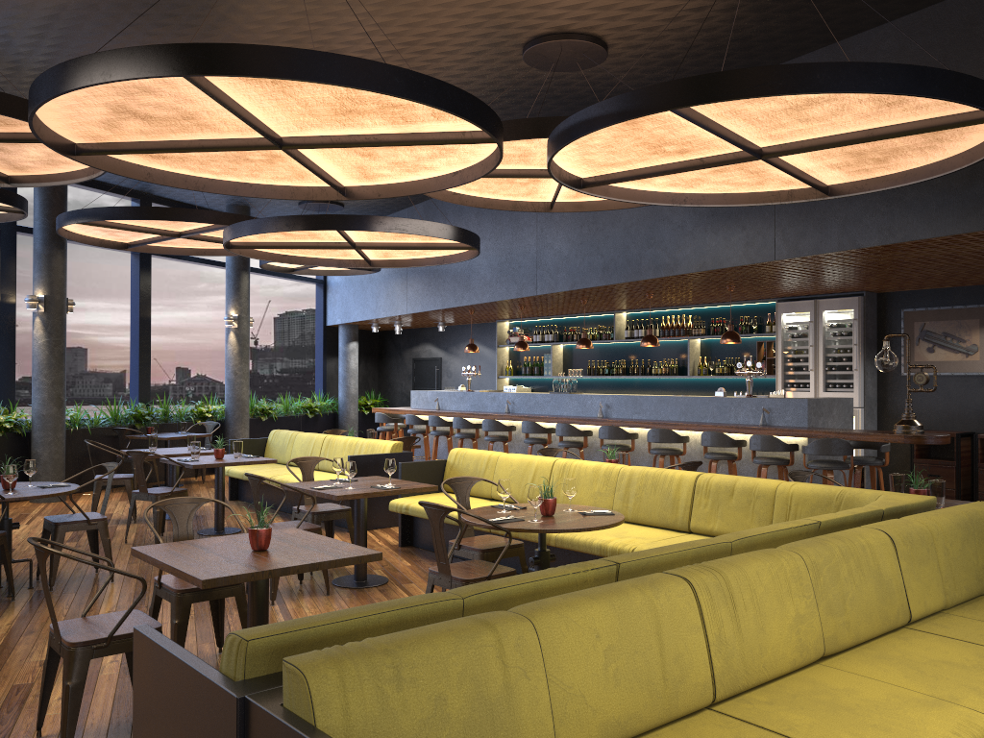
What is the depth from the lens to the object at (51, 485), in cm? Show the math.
Edge pixels: (34, 485), (68, 484)
Actual size parallel to the image plane ≈ 26.2 cm
Size in the image = √((68 - 34)² + (485 - 484)²) = 34 px
Focal length ≈ 850 px
Depth = focal length · actual size / size in the image = 850 · 26.2 / 34 = 655.0 cm
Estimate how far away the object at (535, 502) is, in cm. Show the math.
Edge pixels: (530, 483), (536, 521)
Actual size parallel to the image plane ≈ 22.9 cm
Size in the image = √((536 - 530)² + (521 - 483)²) = 38 px
Depth = focal length · actual size / size in the image = 850 · 22.9 / 38 = 512.2 cm
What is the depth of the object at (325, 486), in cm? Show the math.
Edge pixels: (310, 488), (344, 485)
Actual size parallel to the image plane ≈ 25.9 cm
Size in the image = √((344 - 310)² + (488 - 485)²) = 34 px
Depth = focal length · actual size / size in the image = 850 · 25.9 / 34 = 647.5 cm
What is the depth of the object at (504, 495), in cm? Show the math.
Edge pixels: (502, 478), (505, 512)
Actual size parallel to the image plane ≈ 21.3 cm
Size in the image = √((505 - 502)² + (512 - 478)²) = 34 px
Depth = focal length · actual size / size in the image = 850 · 21.3 / 34 = 532.5 cm
